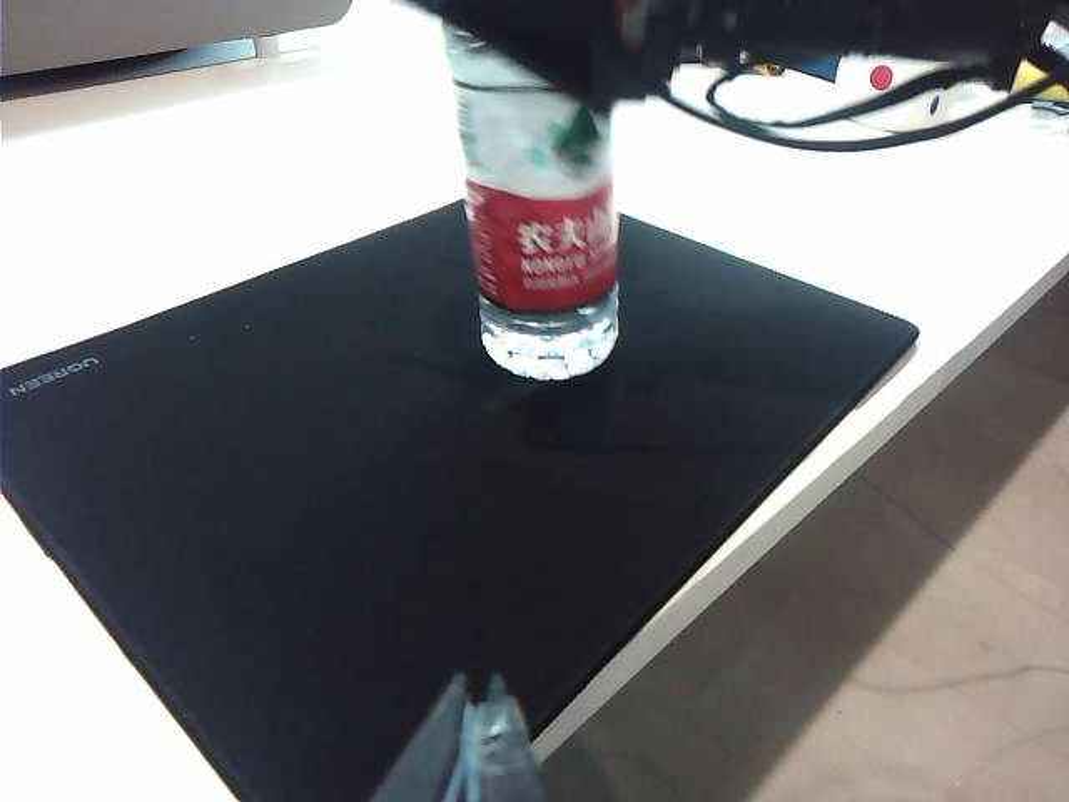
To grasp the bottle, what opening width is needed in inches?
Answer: 2.2in
